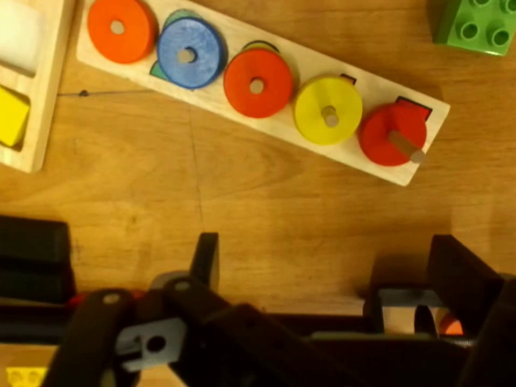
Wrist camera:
Input: Pulling a blind down over this picture from the top, which disappears first: the green brick near [480, 22] or the round yellow block near [327, 108]?
Output: The green brick
Input: If a sheet were pulled sideways across the picture so it covered the round yellow block near [327, 108] before the green brick near [480, 22], which side would it come from, right or left?
Output: Left
Input: From the middle of the image, which direction, right or left, should a sideways sweep go so that it meets the green brick near [480, 22] on its way to the border?
Output: Right
